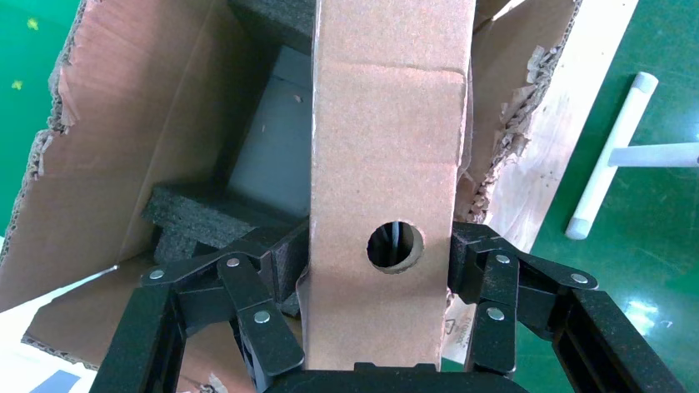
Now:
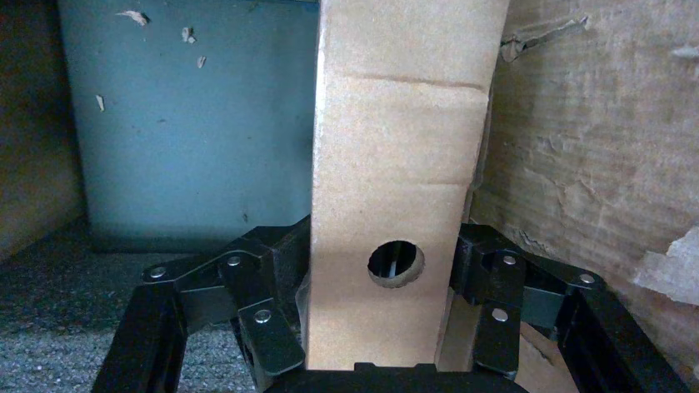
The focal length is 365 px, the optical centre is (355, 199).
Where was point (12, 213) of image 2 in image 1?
[195, 166]
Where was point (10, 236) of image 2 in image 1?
[190, 175]
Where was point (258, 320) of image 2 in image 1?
on the gripper
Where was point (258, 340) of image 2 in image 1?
on the gripper
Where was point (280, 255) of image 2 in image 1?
on the gripper
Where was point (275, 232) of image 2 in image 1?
on the gripper
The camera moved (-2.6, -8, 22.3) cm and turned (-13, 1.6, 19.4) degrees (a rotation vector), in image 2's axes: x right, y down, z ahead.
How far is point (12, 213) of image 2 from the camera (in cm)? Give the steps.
Same point in image 1: (195, 166)
Lens distortion: small
Without the rotation = (195, 166) rotated by (13, -1.6, -19.4) degrees = (162, 141)
Shift in x = 162 − 12 = 150 px
Pixels from centre = 162 − 355 = -193 px
Depth = (focal length × move right − pixels from centre × move ahead) ÷ shift = (365 × (-2.6) − (-193) × 22.3) ÷ 150 = (-949 − (-4303.9)) ÷ 150 = 3354.9 ÷ 150 = 22.4 cm
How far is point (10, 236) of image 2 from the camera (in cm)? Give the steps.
Same point in image 1: (190, 175)
Lens distortion: small
Without the rotation = (190, 175) rotated by (13, -1.6, -19.4) degrees = (161, 151)
Shift in x = 161 − 10 = 151 px
Pixels from centre = 161 − 355 = -194 px
Depth = (focal length × move right − pixels from centre × move ahead) ÷ shift = (365 × (-2.6) − (-194) × 22.3) ÷ 151 = (-949 − (-4326.2)) ÷ 151 = 3377.2 ÷ 151 = 22.4 cm
